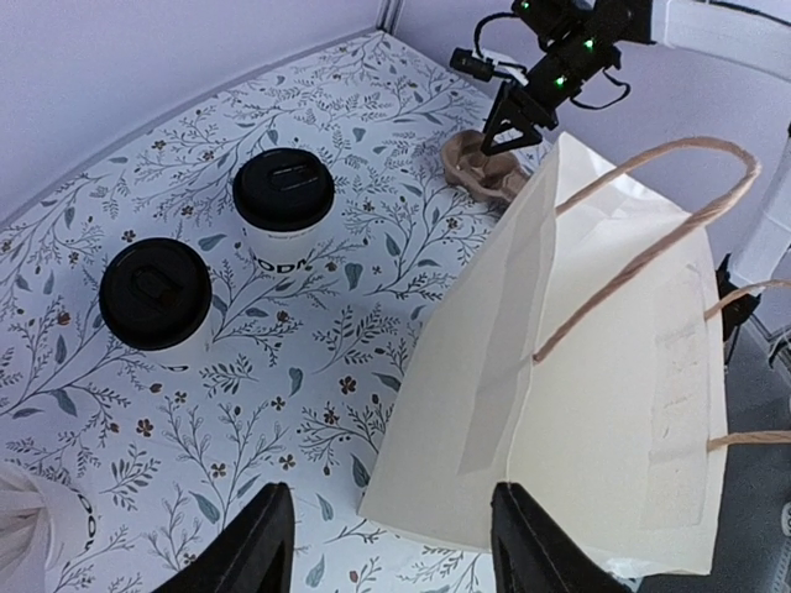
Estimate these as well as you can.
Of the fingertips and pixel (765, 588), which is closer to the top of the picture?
the fingertips
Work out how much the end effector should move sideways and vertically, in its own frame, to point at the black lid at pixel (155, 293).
left by 168 mm / down by 29 mm
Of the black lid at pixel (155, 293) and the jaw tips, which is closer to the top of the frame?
the black lid at pixel (155, 293)
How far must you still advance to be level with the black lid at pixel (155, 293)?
approx. 176 mm
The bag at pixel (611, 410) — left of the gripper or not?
no
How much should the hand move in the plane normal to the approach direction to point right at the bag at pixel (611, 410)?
right by 120 mm / down by 60 mm
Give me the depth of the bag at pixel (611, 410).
approx. 204 mm
